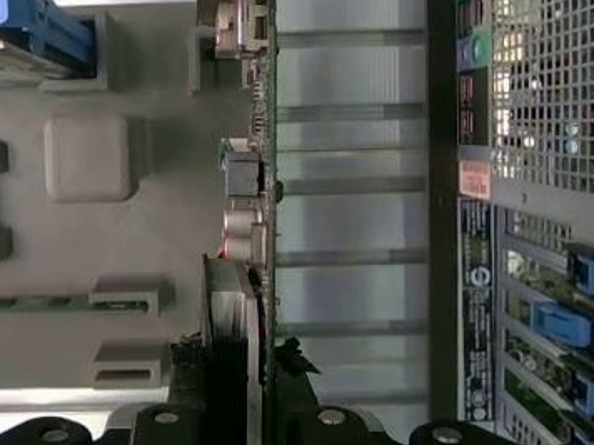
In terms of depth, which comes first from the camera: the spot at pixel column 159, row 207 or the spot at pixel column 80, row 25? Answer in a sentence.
That would be the spot at pixel column 80, row 25.

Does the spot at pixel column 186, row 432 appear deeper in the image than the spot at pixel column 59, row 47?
no

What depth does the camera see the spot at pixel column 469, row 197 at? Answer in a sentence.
I'd say 34.1 cm.

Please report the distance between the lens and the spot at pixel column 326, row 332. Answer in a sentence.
Its depth is about 37.7 cm.

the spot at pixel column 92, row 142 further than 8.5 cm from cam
yes

